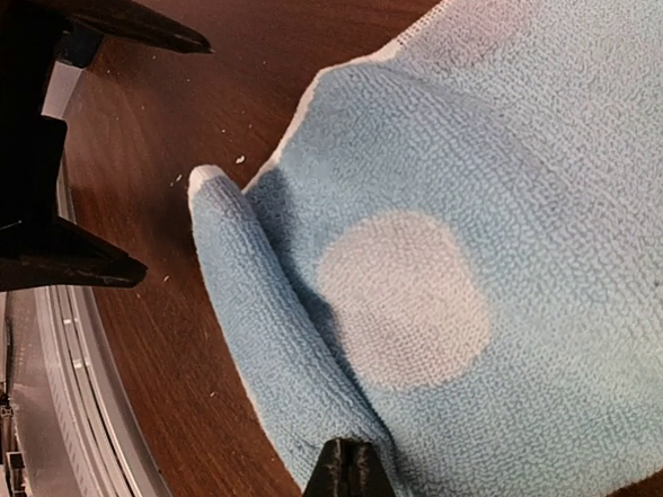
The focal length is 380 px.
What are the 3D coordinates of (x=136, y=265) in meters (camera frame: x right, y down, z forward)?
(-0.081, 0.007, 0.145)

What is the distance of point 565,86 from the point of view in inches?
2.65

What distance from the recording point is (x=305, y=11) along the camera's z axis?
14.9 cm

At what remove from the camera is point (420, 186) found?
8.4cm

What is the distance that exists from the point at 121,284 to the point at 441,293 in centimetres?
12.3

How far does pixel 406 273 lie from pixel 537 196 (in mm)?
33

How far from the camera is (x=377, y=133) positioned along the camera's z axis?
90 mm

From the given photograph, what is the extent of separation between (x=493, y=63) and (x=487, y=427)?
0.269 feet

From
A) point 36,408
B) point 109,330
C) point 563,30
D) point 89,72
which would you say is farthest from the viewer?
point 89,72

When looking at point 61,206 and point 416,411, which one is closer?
point 416,411

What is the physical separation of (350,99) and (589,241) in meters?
0.07

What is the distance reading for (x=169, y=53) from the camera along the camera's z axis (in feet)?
0.77

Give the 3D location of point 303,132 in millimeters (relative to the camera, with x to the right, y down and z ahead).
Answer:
(-8, -34, 109)

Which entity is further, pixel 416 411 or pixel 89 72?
pixel 89 72

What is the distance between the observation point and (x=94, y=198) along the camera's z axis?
27.4 centimetres

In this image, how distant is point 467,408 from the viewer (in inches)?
2.84

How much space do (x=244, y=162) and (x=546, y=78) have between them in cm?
11.8

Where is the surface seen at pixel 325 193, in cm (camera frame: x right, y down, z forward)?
(-0.2, -1.5, 10.3)

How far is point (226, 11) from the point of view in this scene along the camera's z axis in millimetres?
195

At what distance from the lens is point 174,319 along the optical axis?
0.549 ft

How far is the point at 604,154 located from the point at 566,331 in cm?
3.6

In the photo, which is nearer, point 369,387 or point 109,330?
point 369,387

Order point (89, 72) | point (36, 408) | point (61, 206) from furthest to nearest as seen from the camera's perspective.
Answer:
1. point (89, 72)
2. point (36, 408)
3. point (61, 206)
